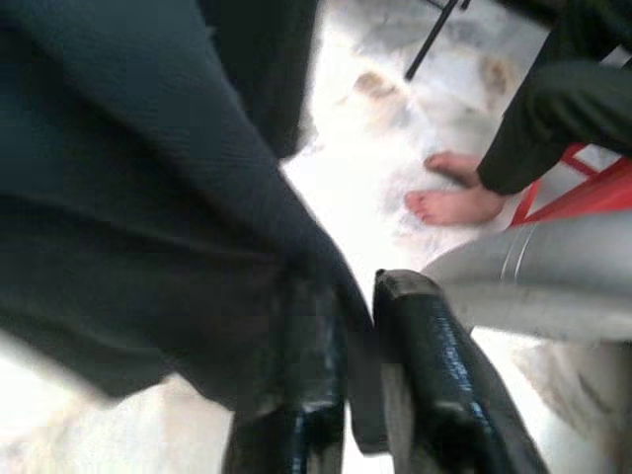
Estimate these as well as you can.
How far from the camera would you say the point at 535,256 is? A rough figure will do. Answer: ~31 centimetres
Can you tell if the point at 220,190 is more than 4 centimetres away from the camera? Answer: yes
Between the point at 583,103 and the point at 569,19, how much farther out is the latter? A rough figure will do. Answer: ~14 centimetres
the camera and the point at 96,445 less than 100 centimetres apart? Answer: yes
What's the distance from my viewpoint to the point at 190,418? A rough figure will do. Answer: ~70 centimetres
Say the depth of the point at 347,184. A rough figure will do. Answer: ~99 centimetres
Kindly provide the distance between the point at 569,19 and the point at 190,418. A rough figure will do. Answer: ~108 centimetres
